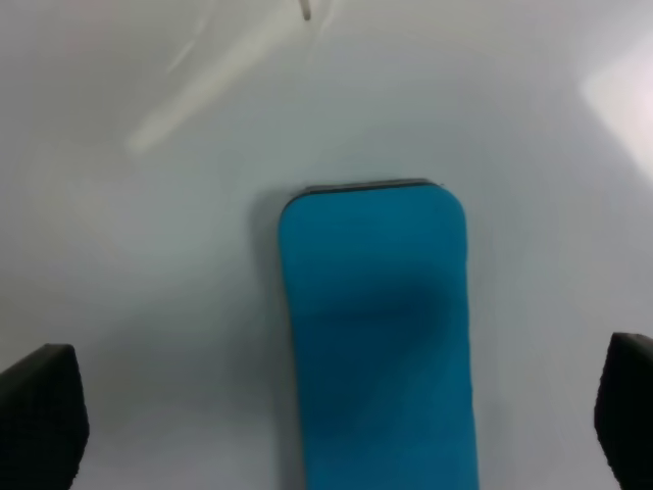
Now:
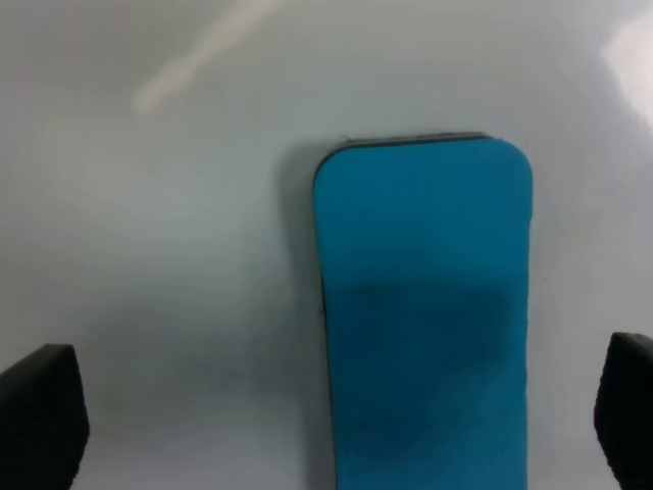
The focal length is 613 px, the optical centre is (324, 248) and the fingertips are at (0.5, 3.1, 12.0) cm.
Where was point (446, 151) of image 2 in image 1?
[392, 196]
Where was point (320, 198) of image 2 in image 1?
[285, 236]
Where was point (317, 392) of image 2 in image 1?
[287, 404]
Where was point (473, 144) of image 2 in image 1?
[416, 189]
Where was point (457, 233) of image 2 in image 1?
[404, 266]
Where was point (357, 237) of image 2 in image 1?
[318, 270]
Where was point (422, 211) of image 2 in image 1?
[373, 248]
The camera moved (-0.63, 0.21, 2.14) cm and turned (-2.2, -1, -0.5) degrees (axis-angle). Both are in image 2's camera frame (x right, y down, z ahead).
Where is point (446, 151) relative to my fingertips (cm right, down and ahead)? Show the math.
Match in image 1: (392, 196)
Lens distortion: small
Without the rotation = (392, 196) rotated by (2.2, 1, 0.5) degrees = (404, 173)
Parallax in x = 404 - 446 = -42 px
Pixels from centre = 404 - 324 = 80 px
Depth = (focal length * move right - pixels from centre * move ahead) / parallax = (613 * (-0.63) - 80 * 2.14) / (-42) = (-386.19 - 171.2) / (-42) = -557.39 / (-42) = 13.3 cm
Right of the camera = (x - centre x) * depth / focal length = (446 - 324) * 13.3 / 613 = 2.6 cm
Down from the camera = (y - centre y) * depth / focal length = (151 - 248) * 13.3 / 613 = -2.1 cm
Offset = (right, down, depth) - fingertips = (2.6, -2.1, 13.3) - (0.5, 3.1, 12.0) = (2.1, -5.2, 1.3) cm
Would the fingertips close on that exact spot? no
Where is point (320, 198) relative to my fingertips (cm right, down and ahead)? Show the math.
Match in image 1: (285, 236)
Lens distortion: small
Without the rotation = (285, 236) rotated by (2.2, 1, 0.5) degrees = (296, 212)
Parallax in x = 296 - 320 = -24 px
Pixels from centre = 296 - 324 = -28 px
Depth = (focal length * move right - pixels from centre * move ahead) / parallax = (613 * (-0.63) - (-28) * 2.14) / (-24) = (-386.19 - (-59.92)) / (-24) = -326.27 / (-24) = 13.6 cm
Right of the camera = (x - centre x) * depth / focal length = (320 - 324) * 13.6 / 613 = -0.1 cm
Down from the camera = (y - centre y) * depth / focal length = (198 - 248) * 13.6 / 613 = -1.1 cm
Offset = (right, down, depth) - fingertips = (-0.1, -1.1, 13.6) - (0.5, 3.1, 12.0) = (-0.6, -4.2, 1.6) cm
Would the fingertips close on that exact spot? no
